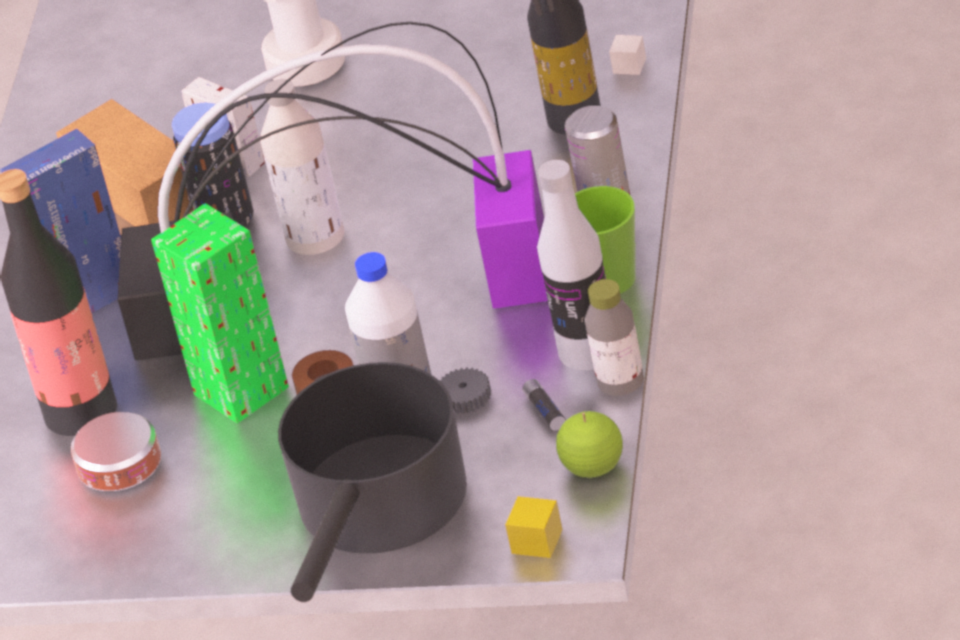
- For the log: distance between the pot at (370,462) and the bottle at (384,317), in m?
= 0.14
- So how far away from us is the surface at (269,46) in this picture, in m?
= 4.49
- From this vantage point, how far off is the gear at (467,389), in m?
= 4.04
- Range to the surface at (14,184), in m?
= 3.93
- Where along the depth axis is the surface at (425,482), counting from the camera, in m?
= 3.86
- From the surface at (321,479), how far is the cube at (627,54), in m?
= 0.76
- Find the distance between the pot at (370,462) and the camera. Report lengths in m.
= 3.99
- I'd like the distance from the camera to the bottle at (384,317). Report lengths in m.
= 3.96
